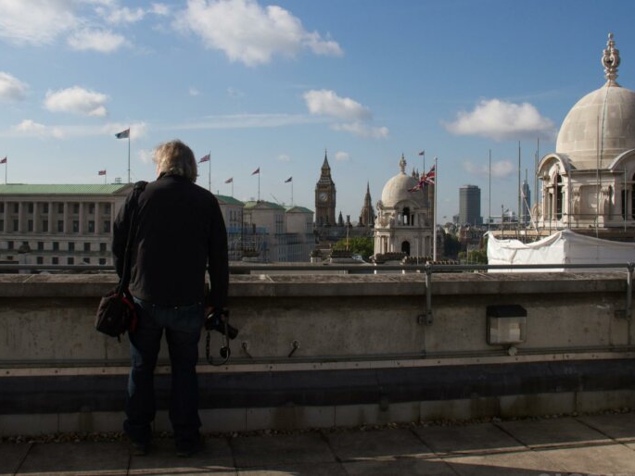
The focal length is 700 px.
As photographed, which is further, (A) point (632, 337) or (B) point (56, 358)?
(A) point (632, 337)

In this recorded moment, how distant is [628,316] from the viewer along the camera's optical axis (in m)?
7.31

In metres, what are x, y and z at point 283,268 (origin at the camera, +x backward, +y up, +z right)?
(-6.50, -0.28, -0.32)

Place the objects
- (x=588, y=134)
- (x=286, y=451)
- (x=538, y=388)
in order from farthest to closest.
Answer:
(x=588, y=134)
(x=538, y=388)
(x=286, y=451)

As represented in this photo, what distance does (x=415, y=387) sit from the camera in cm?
664

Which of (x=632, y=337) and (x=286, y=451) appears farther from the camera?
(x=632, y=337)

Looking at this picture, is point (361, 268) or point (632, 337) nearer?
point (361, 268)

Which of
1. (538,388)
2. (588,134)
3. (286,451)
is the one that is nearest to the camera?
(286,451)

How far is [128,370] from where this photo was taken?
20.7ft

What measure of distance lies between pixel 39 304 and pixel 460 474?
383 cm

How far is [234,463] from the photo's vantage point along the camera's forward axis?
5511mm

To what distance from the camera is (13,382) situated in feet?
20.1

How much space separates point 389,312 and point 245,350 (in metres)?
1.42

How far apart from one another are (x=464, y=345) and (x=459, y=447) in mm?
1212

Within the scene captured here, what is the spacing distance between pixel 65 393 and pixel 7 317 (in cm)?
84

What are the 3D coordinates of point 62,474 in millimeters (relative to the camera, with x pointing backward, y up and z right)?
(-5196, -1743, -1876)

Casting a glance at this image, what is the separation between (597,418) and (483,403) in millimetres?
1170

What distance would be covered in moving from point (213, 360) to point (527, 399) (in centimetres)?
308

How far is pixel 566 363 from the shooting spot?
7.12 metres

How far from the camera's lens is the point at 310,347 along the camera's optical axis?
259 inches

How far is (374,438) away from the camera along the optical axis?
6185 millimetres

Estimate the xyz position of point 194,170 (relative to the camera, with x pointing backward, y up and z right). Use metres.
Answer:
(-5.87, 0.56, -1.03)

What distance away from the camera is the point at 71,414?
6080 mm
